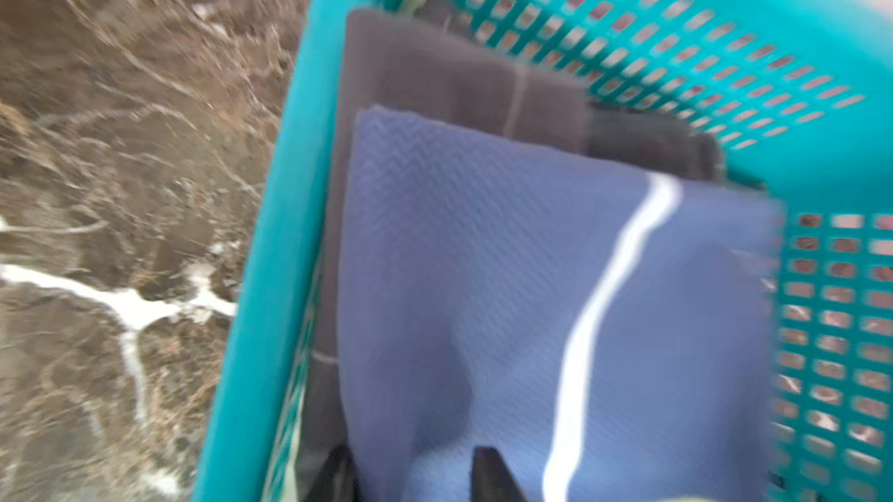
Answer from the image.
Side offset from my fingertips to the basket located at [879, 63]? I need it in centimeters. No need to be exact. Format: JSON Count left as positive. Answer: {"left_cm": -16}
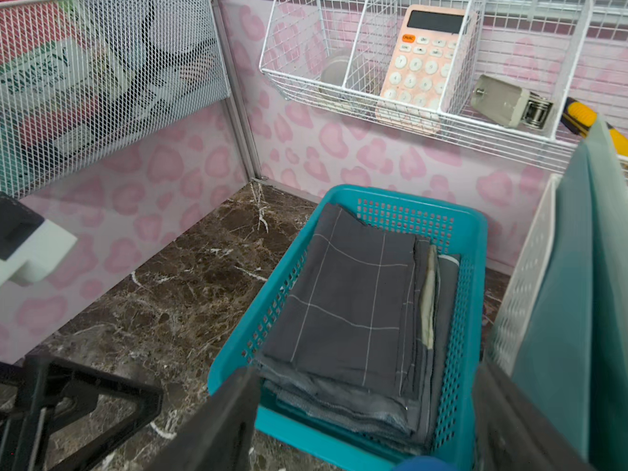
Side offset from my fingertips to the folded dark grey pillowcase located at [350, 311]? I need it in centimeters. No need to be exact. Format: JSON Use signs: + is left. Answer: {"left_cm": 2}
